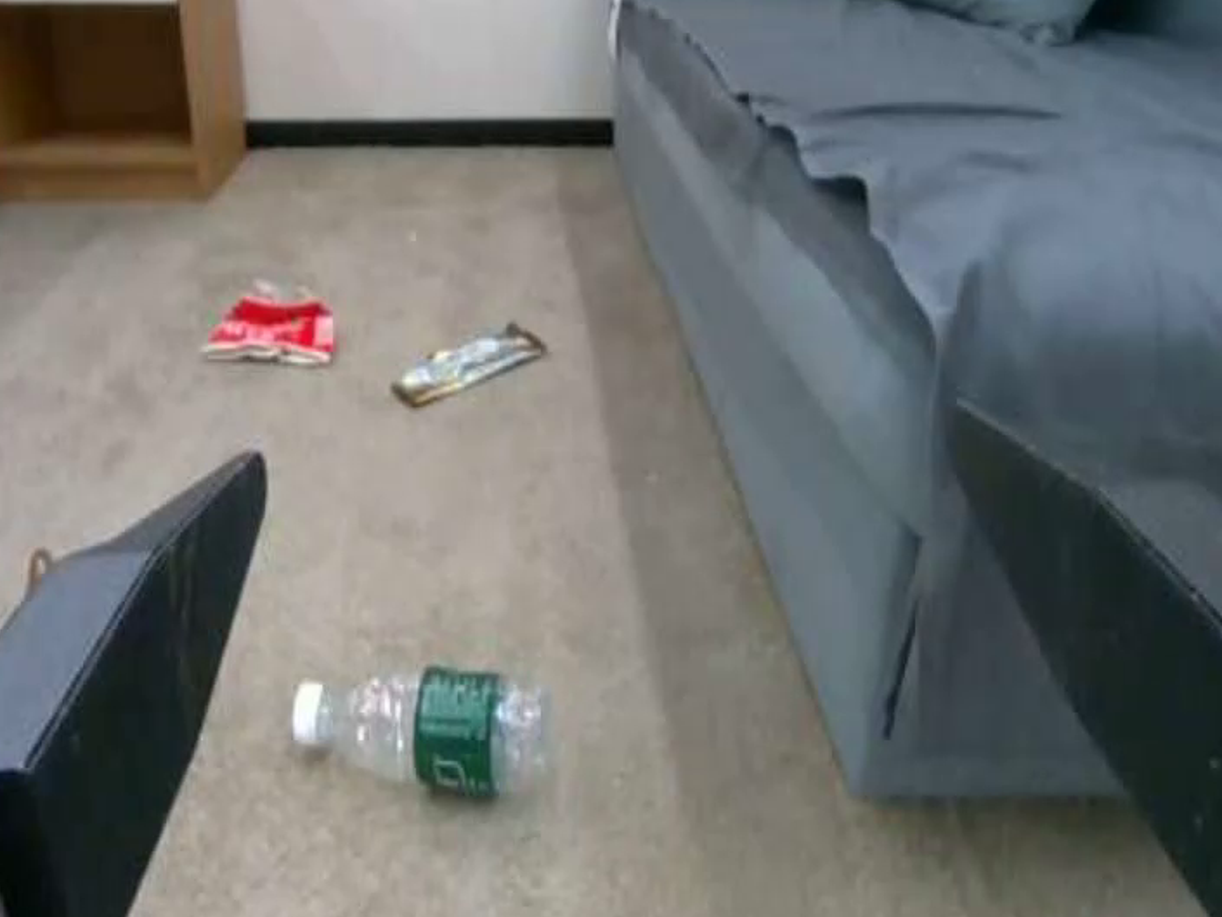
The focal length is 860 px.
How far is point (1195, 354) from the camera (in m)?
0.421
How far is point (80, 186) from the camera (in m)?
1.591
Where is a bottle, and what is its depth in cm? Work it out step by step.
Pixel: (451, 732)
Opposite edges: (292, 714), (546, 742)
Size in pixels = sqrt((546 - 292)^2 + (742 - 714)^2) = 256 px
True size ≈ 17.7 cm
Depth = focal length * true size / size in pixels = 860 * 17.7 / 256 = 59.5 cm
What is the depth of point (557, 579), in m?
0.769
